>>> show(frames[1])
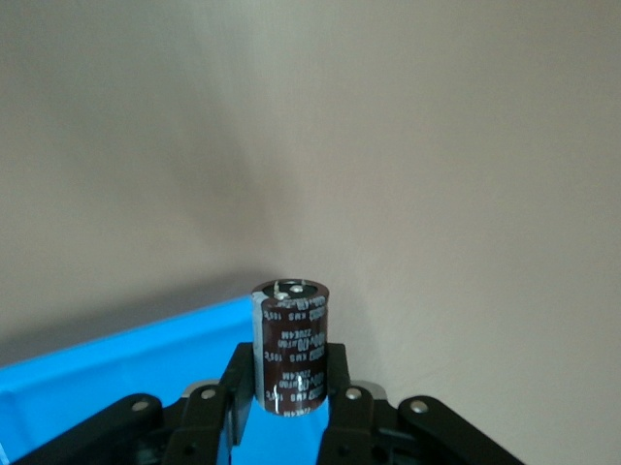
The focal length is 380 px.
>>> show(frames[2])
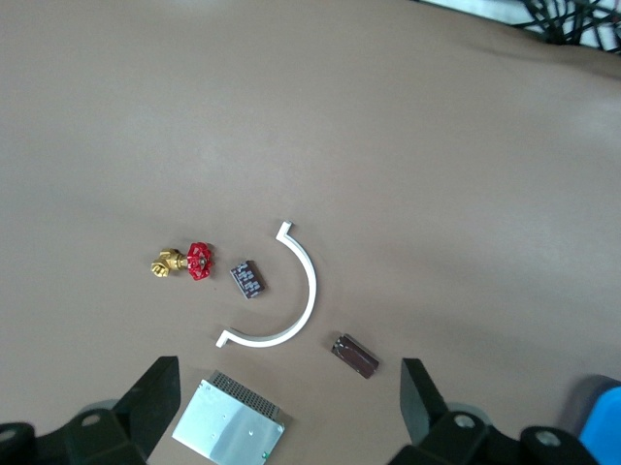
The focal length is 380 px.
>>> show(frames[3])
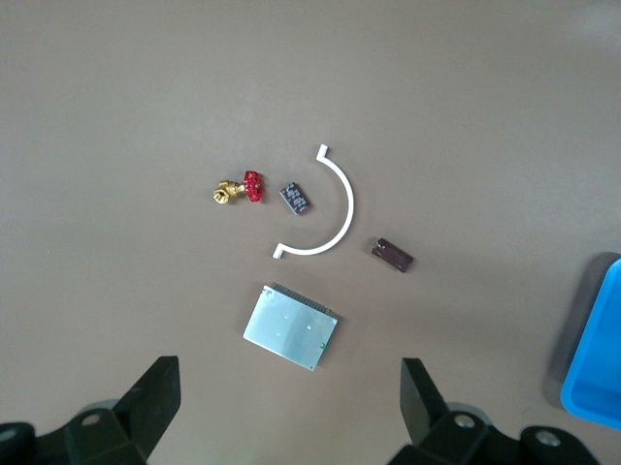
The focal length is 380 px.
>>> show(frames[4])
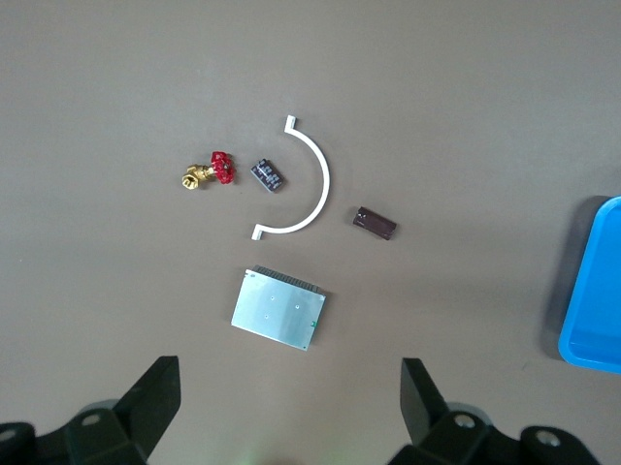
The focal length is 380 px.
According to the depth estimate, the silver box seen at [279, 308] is 59.2 cm from the camera.
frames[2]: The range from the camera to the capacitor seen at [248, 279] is 50.4 cm.
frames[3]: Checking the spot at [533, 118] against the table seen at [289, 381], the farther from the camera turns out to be the table seen at [289, 381].
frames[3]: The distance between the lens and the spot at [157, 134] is 64.2 cm.
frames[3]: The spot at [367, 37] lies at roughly 58.4 cm from the camera.
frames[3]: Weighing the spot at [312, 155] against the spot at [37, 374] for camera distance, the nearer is the spot at [312, 155].
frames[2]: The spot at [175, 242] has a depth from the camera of 53.5 cm.
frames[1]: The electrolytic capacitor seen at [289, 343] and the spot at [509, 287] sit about 21.5 cm from each other.
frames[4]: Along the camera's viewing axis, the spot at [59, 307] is 67.0 cm out.
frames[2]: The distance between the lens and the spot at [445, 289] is 51.1 cm.
